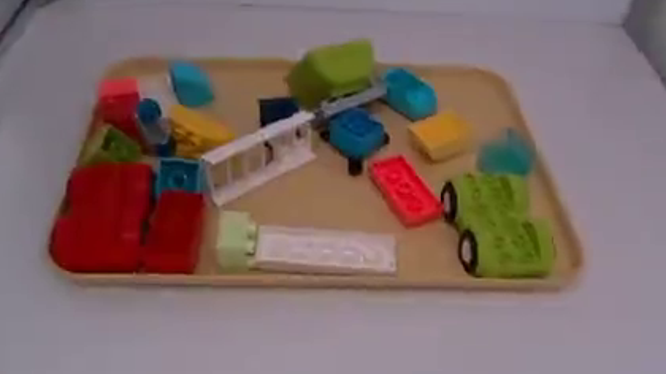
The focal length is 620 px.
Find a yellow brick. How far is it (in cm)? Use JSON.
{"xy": [441, 135], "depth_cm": 51.5}
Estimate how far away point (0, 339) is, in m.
0.380
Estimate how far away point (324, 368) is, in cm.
38.0
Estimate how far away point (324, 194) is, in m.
0.485
